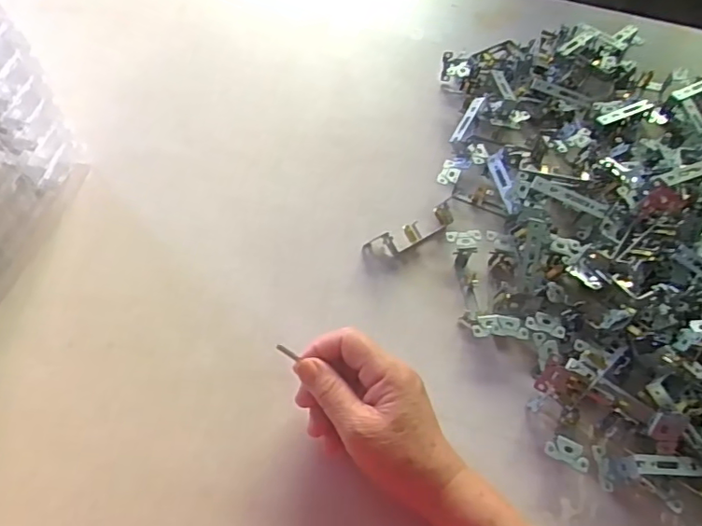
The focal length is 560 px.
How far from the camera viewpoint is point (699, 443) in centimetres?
41.0

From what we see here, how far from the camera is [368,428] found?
0.365m

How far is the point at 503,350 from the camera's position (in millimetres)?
485

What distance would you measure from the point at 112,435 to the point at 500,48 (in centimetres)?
58.3

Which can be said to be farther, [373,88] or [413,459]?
[373,88]

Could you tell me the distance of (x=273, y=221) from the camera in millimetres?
537

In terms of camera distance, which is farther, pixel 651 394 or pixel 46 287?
pixel 46 287

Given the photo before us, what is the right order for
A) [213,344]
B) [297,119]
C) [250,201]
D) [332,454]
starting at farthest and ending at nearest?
[297,119]
[250,201]
[213,344]
[332,454]

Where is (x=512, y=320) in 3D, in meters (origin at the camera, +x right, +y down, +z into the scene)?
(0.137, 0.049, 0.477)

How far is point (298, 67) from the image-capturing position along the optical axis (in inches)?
25.61

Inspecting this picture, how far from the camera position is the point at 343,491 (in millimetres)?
401

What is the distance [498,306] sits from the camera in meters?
0.503

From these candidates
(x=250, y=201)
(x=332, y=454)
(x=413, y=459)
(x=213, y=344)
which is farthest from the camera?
(x=250, y=201)

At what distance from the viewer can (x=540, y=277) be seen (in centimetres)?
51.8

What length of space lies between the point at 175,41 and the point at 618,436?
0.620 meters

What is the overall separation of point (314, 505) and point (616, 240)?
337 millimetres

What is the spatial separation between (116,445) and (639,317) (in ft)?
1.395

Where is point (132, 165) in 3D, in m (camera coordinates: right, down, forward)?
(-0.219, -0.098, 0.561)

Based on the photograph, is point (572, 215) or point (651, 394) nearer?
point (651, 394)

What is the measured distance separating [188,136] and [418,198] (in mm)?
249

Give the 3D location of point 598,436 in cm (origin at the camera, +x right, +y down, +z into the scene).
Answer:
(19.8, 13.9, 44.7)

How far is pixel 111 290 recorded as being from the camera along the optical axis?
488mm

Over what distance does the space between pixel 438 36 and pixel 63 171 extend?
0.461 m
